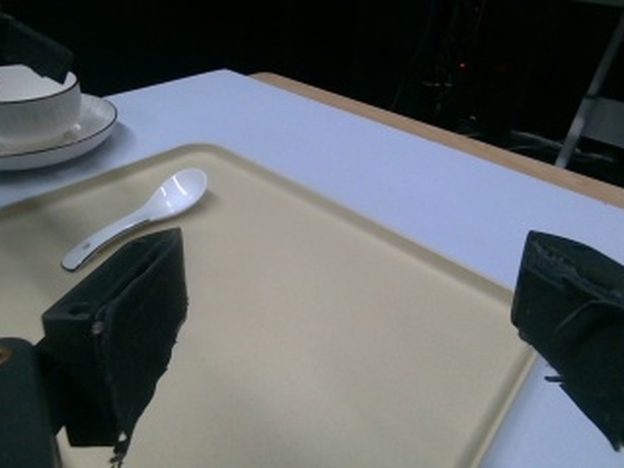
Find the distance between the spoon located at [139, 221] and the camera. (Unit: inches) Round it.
14 inches
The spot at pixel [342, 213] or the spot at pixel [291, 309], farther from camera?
The spot at pixel [342, 213]
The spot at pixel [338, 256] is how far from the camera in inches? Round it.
13 inches
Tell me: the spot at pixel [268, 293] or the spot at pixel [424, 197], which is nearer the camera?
The spot at pixel [268, 293]
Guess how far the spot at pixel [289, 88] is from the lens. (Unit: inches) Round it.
28 inches
